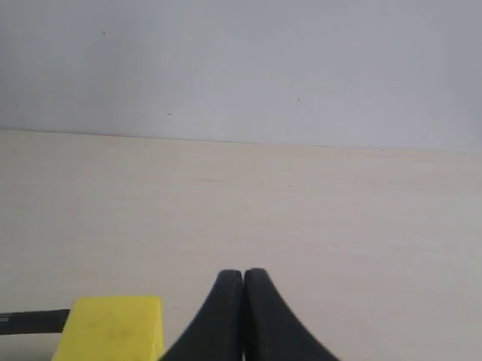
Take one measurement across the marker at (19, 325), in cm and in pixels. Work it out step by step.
Actual span: about 1.3 cm
Endpoints: (19, 312), (20, 334)
Apparent span = sqrt((20 - 19)^2 + (334 - 312)^2) = 22 px
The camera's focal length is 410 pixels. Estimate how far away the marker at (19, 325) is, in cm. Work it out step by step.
Depth = focal length * actual span / apparent span = 410 * 1.3 / 22 = 24.2 cm
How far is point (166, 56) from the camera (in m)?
0.613
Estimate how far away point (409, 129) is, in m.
0.656
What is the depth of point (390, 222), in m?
0.482
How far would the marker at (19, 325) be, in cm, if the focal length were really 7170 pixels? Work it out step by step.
Depth = focal length * actual span / apparent span = 7170 * 1.3 / 22 = 423.7 cm
